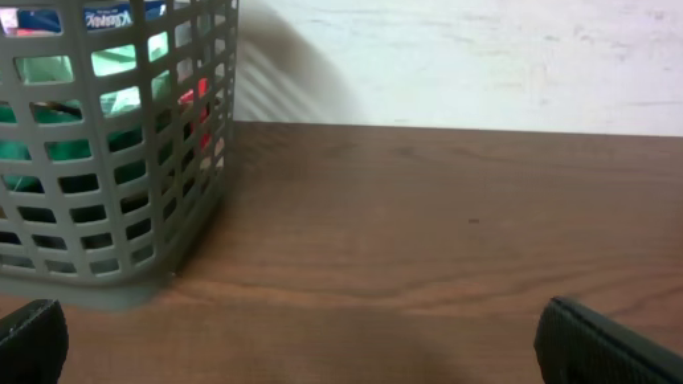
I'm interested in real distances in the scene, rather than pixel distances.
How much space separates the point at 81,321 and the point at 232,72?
24.1cm

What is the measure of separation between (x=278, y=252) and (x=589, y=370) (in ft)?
1.028

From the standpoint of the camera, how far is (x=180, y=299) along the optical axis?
321 millimetres

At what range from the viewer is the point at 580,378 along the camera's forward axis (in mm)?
85

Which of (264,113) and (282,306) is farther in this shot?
(264,113)

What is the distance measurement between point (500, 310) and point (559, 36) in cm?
40.2

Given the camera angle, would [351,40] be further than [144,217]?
Yes

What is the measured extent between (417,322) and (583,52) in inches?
18.03

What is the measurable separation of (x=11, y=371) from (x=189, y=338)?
9.34 inches

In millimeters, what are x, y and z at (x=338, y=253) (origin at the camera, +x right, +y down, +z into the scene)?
(-4, 54, 380)

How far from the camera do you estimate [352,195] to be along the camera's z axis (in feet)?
1.521

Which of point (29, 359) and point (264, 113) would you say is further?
point (264, 113)

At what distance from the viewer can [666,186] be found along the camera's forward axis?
52.0 centimetres

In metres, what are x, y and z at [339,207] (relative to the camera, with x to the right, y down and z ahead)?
(-0.003, 0.015, 0.444)

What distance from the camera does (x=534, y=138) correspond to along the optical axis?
0.616 metres

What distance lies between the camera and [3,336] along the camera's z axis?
0.070 meters

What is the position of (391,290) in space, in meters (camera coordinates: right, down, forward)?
(0.038, 0.078, 0.347)

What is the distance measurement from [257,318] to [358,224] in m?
0.145

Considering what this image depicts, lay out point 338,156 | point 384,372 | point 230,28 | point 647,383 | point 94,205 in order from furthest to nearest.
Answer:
point 338,156
point 230,28
point 384,372
point 94,205
point 647,383

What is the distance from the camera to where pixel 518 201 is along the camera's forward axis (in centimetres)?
47.3

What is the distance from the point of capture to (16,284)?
0.301 meters

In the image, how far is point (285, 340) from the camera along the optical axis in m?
0.297

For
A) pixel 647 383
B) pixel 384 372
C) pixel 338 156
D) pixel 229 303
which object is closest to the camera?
pixel 647 383
